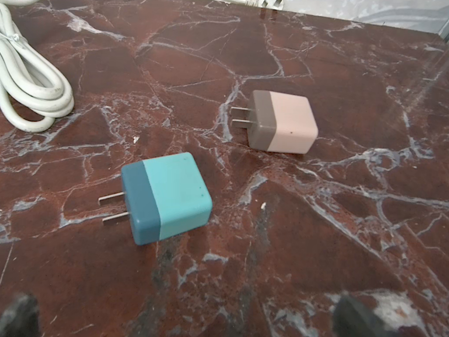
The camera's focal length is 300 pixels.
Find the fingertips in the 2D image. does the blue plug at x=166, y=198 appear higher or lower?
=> Higher.
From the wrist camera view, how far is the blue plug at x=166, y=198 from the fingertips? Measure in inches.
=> 2.9 inches.
